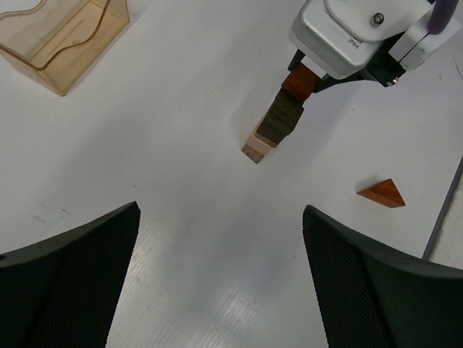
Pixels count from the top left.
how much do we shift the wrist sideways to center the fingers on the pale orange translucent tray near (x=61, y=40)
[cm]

left 23.1 cm

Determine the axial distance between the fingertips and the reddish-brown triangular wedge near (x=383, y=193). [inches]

5.9 in

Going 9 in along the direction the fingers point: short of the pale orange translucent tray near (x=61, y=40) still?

yes

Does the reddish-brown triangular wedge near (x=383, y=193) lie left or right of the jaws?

right

